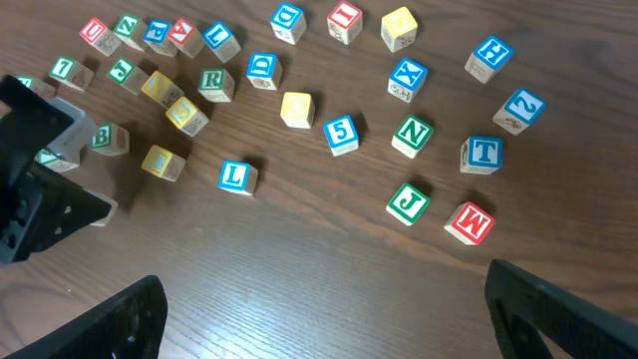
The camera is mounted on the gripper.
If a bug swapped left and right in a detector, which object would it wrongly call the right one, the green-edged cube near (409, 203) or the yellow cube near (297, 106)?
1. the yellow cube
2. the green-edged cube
1
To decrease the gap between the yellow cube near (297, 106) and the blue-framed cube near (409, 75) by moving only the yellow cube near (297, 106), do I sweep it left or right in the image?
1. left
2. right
2
